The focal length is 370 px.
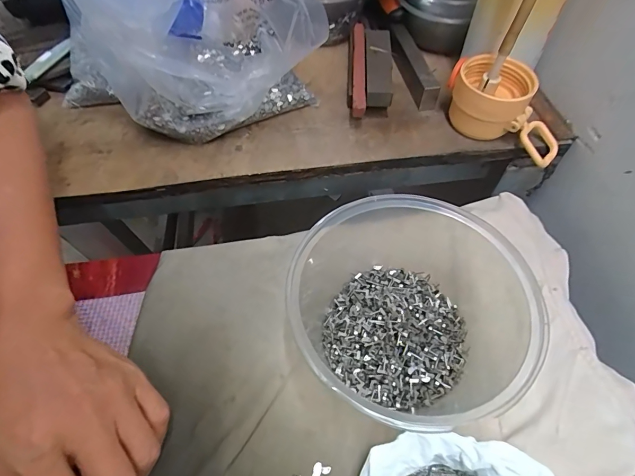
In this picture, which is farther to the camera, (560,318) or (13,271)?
(560,318)

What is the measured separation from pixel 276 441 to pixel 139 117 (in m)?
0.29

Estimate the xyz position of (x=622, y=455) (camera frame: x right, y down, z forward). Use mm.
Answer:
(188, 134, 229)

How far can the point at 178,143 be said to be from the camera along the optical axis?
13.59 inches

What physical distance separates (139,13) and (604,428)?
499 mm

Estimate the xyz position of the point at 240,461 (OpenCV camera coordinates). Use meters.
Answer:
(-0.046, 0.133, 0.221)

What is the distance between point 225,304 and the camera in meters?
0.28

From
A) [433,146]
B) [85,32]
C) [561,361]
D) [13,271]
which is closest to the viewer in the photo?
[13,271]

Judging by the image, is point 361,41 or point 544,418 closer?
point 544,418

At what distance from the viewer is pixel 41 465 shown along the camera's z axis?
166mm

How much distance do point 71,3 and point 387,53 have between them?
318 millimetres

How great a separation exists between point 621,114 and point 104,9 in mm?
473

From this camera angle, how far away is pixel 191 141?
13.52 inches

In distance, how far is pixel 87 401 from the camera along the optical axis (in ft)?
0.61

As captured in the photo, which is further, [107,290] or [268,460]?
[107,290]

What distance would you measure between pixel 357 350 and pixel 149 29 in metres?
0.34

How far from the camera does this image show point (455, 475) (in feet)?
0.73

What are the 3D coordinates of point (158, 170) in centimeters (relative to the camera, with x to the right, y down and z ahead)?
(-14.1, -5.9, 33.0)

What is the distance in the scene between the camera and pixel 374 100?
34.5 centimetres

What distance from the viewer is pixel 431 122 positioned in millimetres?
362

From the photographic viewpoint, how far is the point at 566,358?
0.27 m

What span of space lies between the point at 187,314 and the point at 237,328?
0.04 meters

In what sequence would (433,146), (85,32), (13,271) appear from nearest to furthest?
(13,271) → (433,146) → (85,32)
